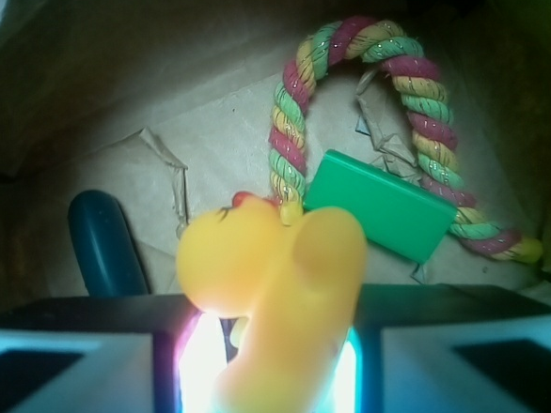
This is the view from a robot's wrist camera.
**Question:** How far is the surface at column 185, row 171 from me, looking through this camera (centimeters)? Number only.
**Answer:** 16.0

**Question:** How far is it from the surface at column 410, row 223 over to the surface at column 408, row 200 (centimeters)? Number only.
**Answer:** 1.0

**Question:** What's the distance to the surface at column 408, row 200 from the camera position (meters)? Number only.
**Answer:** 0.137

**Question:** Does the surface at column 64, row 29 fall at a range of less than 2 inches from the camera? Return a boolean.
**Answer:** false

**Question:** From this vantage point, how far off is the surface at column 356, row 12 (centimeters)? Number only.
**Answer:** 15.2

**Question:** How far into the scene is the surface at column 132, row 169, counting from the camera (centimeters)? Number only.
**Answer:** 16.0

